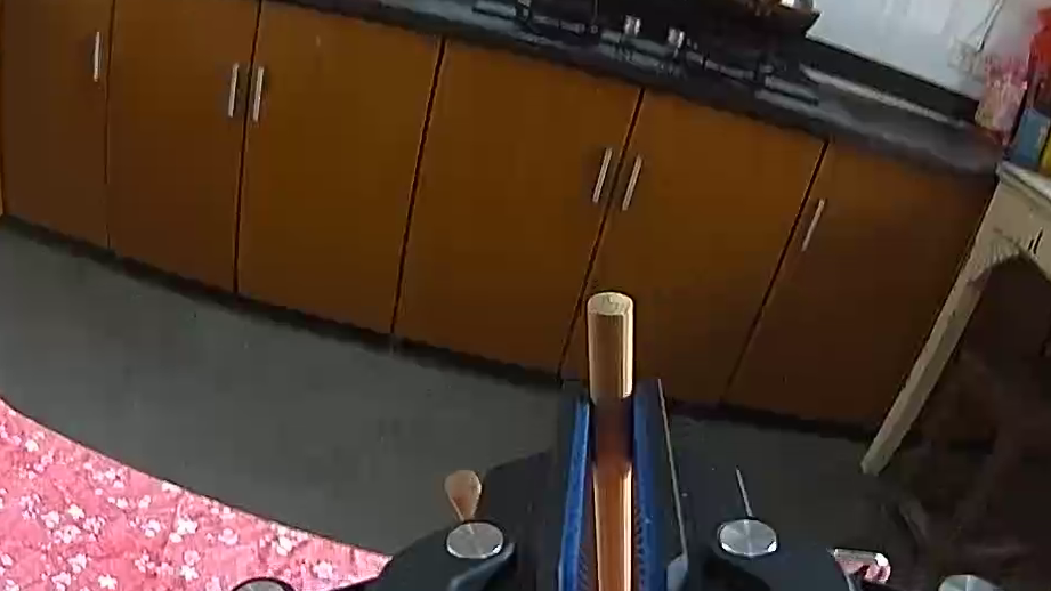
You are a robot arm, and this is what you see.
The brown kitchen cabinets has a depth from the camera of 1.37 m.
The physical width of the brown kitchen cabinets comes out to 0.37 m.
